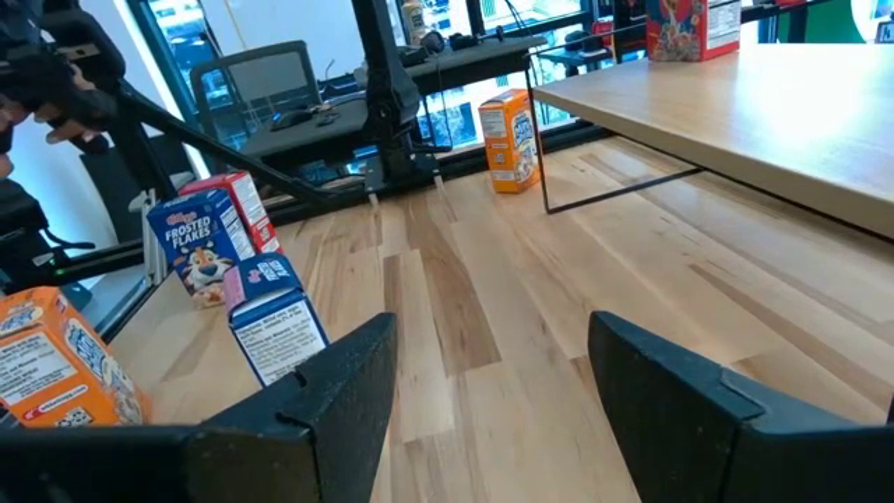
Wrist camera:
straight-line distance the blue cereal box at (274, 323) to the red box at (693, 27) (cm): 42
camera range to the blue cereal box at (274, 323) (cm): 23
the orange box at (504, 112) grasp width (cm): 7
max dimension of the orange box at (504, 112) (cm): 13
